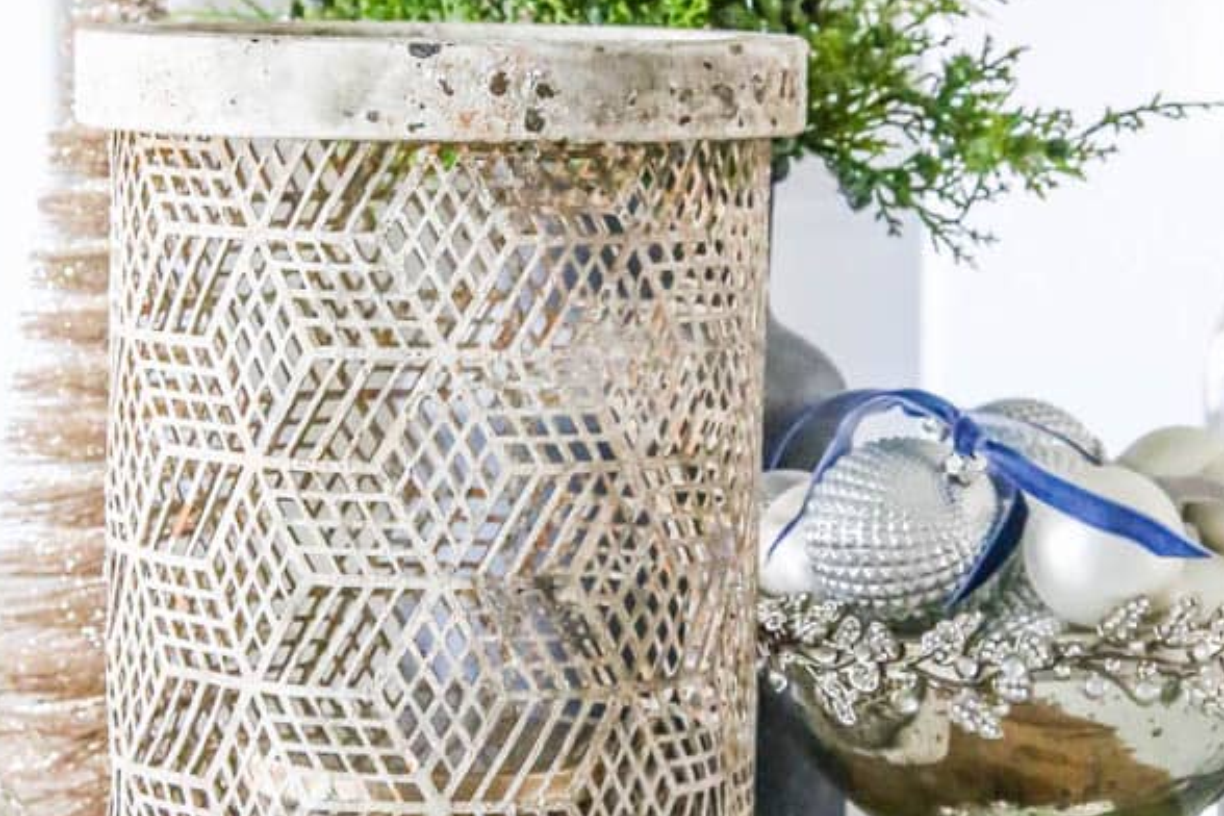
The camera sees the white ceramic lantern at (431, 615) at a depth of 128 centimetres.
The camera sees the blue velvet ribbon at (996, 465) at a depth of 138 centimetres.
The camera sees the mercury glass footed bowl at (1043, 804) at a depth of 142 centimetres.
